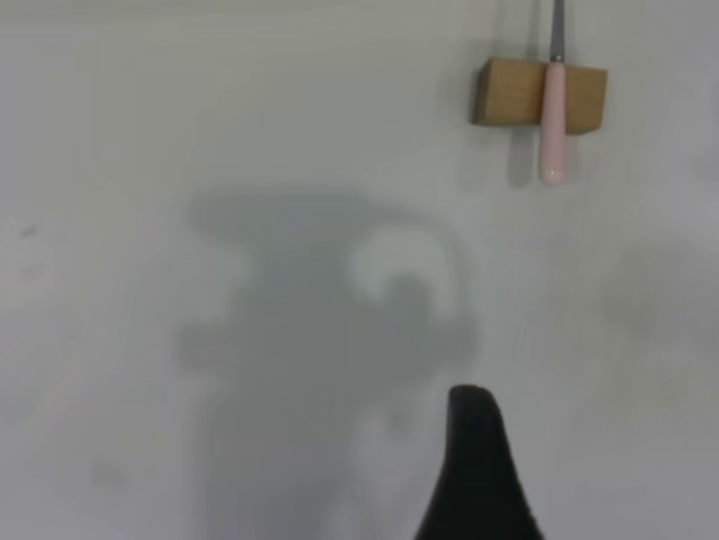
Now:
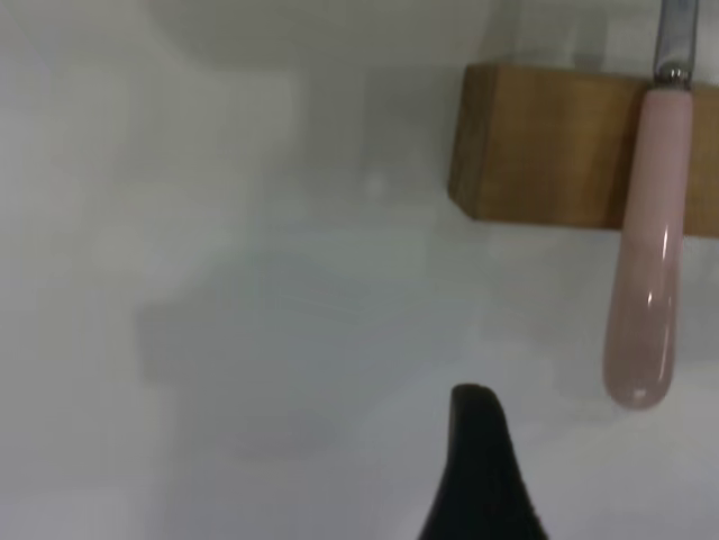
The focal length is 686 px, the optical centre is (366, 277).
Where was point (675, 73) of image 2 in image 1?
[557, 57]
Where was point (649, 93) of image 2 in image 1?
[552, 64]
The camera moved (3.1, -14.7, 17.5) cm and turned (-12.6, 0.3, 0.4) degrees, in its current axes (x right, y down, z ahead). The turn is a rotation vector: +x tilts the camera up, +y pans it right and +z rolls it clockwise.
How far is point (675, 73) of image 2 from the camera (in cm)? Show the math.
Match in image 1: (557, 57)
Lens distortion: small
Corrected for the turn = (557, 57) rotated by (12.6, -0.3, -0.4) degrees = (570, -126)
Shift in y = -126 − 73 = -199 px
Pixels from centre = -126 − 277 = -403 px
Depth = (focal length × move down − pixels from centre × move ahead) ÷ shift = (686 × (-14.7) − (-403) × 17.5) ÷ (-199) = (-10084.2 − (-7052.5)) ÷ (-199) = -3031.7 ÷ (-199) = 15.2 cm
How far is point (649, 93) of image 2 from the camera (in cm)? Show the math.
Match in image 1: (552, 64)
Lens distortion: small
Corrected for the turn = (552, 64) rotated by (12.6, -0.3, -0.4) degrees = (565, -118)
Shift in y = -118 − 93 = -211 px
Pixels from centre = -118 − 277 = -395 px
Depth = (focal length × move down − pixels from centre × move ahead) ÷ shift = (686 × (-14.7) − (-395) × 17.5) ÷ (-211) = (-10084.2 − (-6912.5)) ÷ (-211) = -3171.7 ÷ (-211) = 15.0 cm
